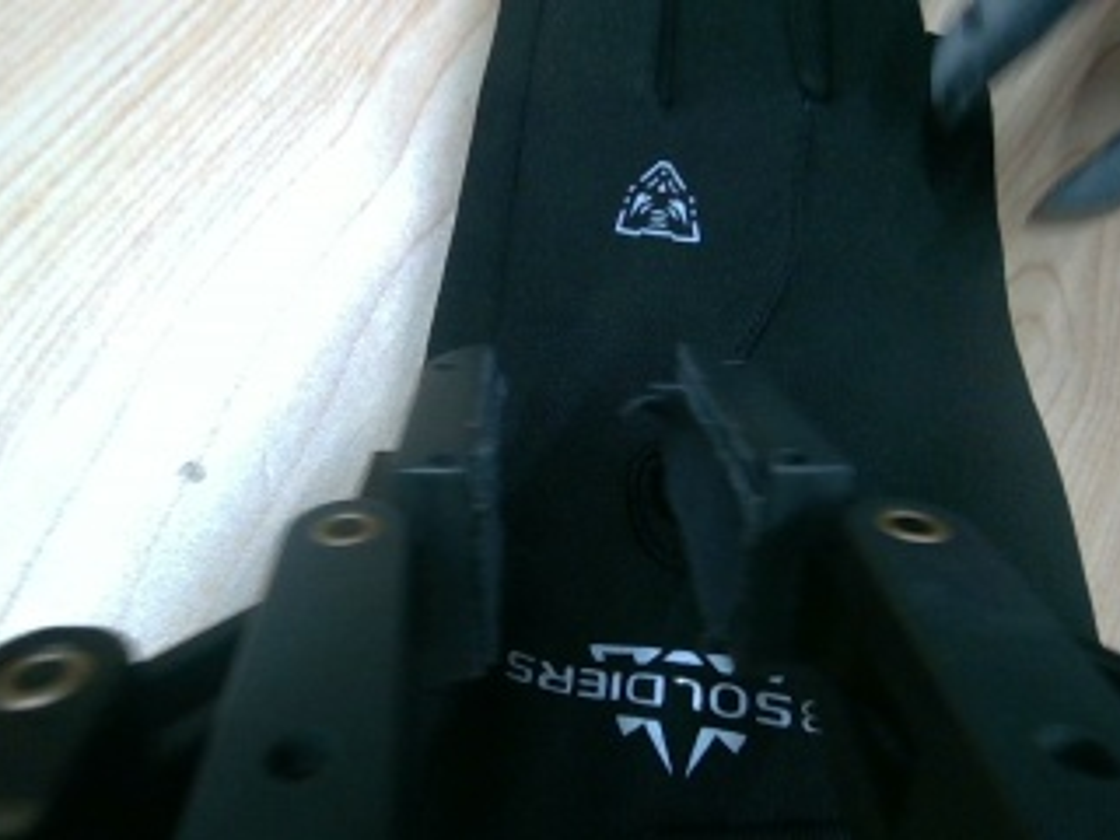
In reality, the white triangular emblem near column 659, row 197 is 14 millimetres wide.
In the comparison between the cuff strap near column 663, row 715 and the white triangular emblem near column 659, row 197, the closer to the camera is the cuff strap.
